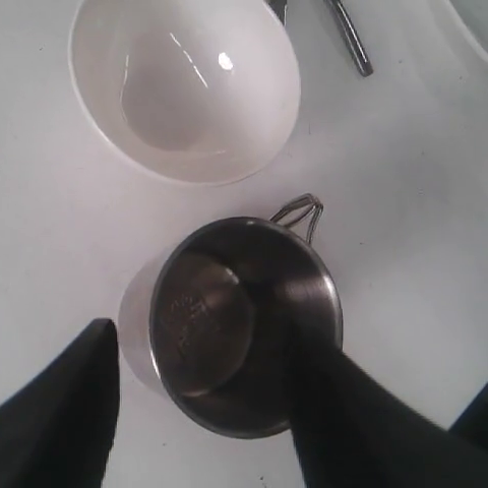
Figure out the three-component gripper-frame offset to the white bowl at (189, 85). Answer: left by 0.5 centimetres, up by 4.5 centimetres and forward by 18.8 centimetres
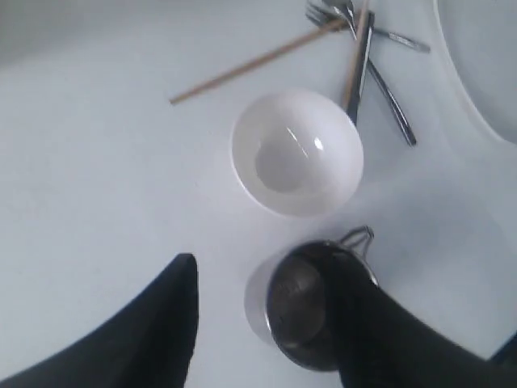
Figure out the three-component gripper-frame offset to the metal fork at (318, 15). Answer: right by 6.4 centimetres, up by 8.2 centimetres and forward by 36.0 centimetres
